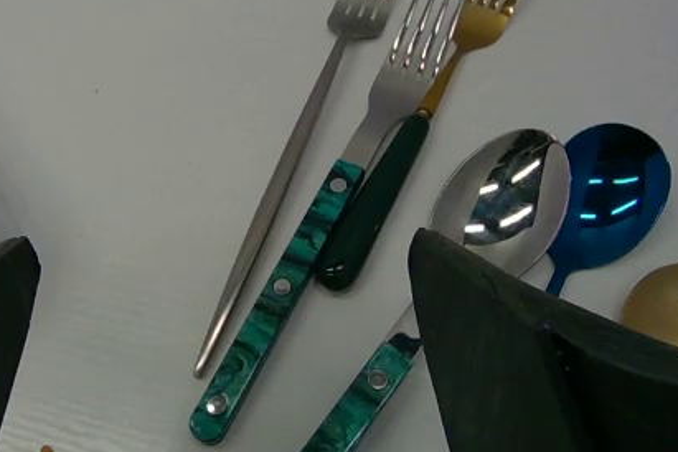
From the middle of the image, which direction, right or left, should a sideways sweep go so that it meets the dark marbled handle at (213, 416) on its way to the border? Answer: Left.
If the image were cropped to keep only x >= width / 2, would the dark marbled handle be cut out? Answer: Yes.
